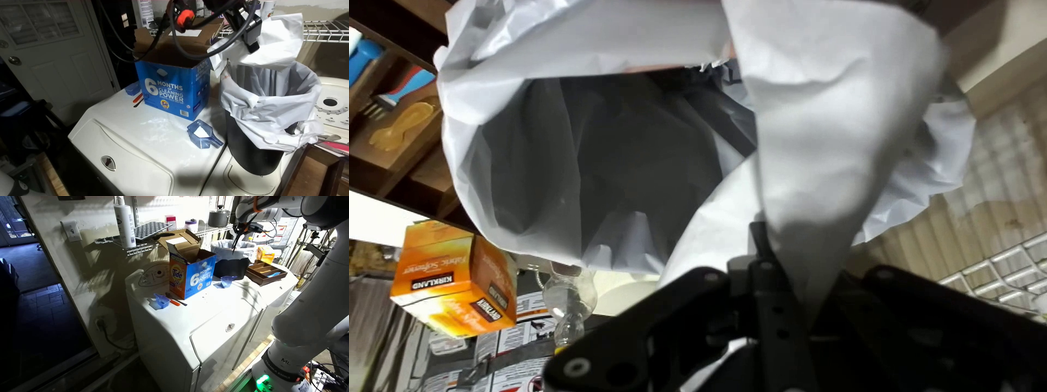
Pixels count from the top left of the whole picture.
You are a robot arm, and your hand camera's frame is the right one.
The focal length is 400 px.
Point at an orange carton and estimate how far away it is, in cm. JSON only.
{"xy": [439, 272], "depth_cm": 56.6}
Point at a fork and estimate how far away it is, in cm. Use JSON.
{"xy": [413, 84], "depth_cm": 41.5}
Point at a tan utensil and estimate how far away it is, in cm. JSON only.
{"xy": [406, 120], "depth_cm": 45.9}
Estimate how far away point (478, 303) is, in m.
0.60
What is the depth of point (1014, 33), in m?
0.42
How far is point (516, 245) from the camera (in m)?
0.22
